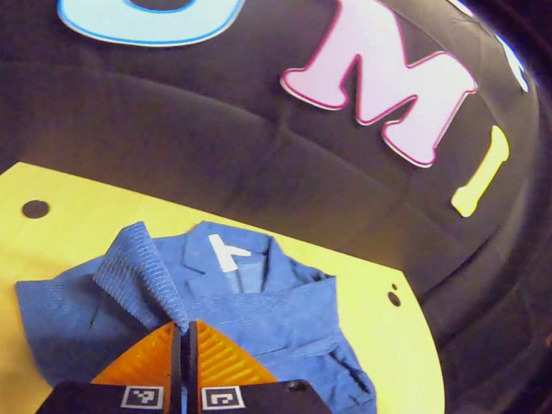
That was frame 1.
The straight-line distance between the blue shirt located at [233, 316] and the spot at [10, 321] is 29.5 cm.
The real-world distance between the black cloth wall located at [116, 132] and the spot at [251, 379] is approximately 48.2 cm.
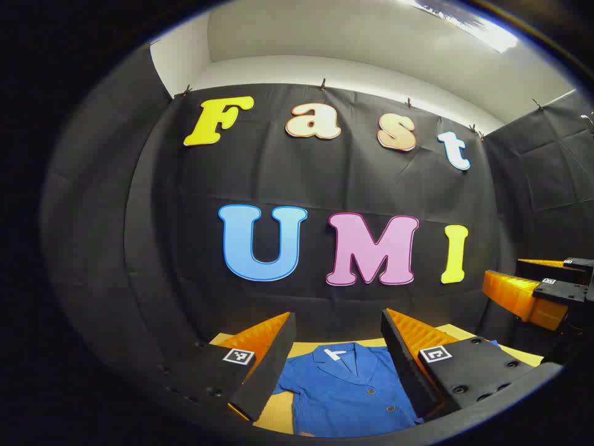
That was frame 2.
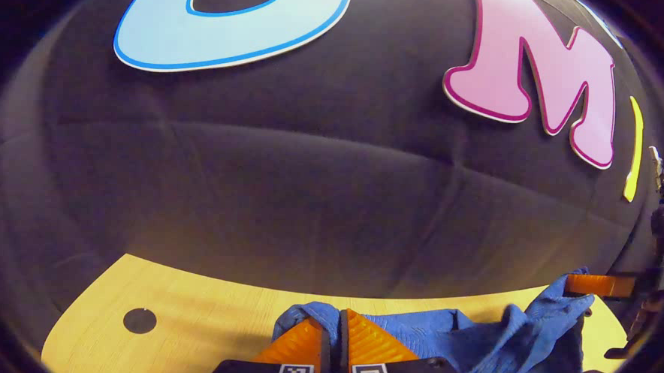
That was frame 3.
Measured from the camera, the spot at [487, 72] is 18.0 cm away.
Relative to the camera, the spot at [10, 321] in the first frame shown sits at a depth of 16.0 cm.
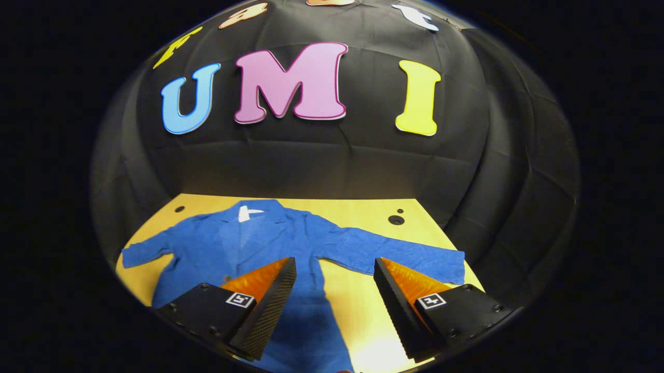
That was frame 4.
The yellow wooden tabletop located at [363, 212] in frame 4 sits 52.9 cm from the camera.
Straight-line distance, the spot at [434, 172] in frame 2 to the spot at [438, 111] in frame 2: 57.7 cm.
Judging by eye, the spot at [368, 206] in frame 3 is 25.3 cm from the camera.
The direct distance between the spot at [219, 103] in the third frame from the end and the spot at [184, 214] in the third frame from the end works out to 65.2 cm.
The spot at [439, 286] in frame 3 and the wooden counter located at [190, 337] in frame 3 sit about 35.5 cm from each other.
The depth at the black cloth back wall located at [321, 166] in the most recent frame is 54.2 cm.
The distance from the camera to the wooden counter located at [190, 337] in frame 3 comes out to 20.0 cm.
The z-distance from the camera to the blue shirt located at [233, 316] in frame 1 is 33.0 cm.
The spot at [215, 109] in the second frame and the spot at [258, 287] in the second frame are 98.0 cm apart.
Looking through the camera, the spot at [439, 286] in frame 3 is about 30.2 cm away.
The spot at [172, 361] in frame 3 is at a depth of 15.5 cm.
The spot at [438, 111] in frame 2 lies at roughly 78.8 cm from the camera.
